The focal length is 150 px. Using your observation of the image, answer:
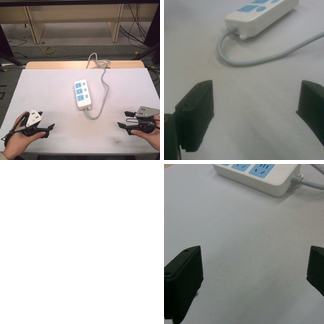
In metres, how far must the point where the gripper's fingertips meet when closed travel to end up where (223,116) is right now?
0.081

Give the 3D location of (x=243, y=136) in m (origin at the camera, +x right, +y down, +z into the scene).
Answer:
(0.000, 0.062, 0.159)

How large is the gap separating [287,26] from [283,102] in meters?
0.176

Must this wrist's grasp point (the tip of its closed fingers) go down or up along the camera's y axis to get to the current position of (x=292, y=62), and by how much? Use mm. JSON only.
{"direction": "up", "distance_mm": 33}

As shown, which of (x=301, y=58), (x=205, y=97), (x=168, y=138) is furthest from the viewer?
(x=301, y=58)

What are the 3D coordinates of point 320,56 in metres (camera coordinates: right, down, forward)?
(0.122, -0.037, 0.231)

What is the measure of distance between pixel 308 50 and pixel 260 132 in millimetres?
162

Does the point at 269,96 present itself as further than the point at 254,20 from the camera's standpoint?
No

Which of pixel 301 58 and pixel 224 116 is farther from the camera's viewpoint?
pixel 301 58

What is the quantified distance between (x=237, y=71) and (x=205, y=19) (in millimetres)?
175

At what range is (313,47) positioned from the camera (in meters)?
0.245

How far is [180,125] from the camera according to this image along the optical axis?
68 millimetres

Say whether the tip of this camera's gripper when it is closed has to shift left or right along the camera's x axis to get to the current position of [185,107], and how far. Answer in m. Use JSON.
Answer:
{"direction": "left", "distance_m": 0.037}

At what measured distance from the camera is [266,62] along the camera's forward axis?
0.749 feet

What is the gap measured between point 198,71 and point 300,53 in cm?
16.8

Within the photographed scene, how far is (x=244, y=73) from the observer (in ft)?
0.715

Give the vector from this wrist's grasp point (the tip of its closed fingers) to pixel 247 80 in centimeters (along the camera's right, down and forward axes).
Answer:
(-0.3, -0.5, 9.7)

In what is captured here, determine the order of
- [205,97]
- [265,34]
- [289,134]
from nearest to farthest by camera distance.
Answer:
[205,97] < [289,134] < [265,34]

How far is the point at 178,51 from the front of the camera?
0.845 feet

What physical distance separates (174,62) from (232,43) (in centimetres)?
10.4

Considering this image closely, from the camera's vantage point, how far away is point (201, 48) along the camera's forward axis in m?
0.260

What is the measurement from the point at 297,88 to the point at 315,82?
0.090 ft

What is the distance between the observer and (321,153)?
14.4 centimetres

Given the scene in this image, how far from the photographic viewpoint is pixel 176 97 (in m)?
0.196

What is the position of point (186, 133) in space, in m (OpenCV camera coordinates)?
(-0.028, 0.026, 0.070)

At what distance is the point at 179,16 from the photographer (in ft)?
1.112
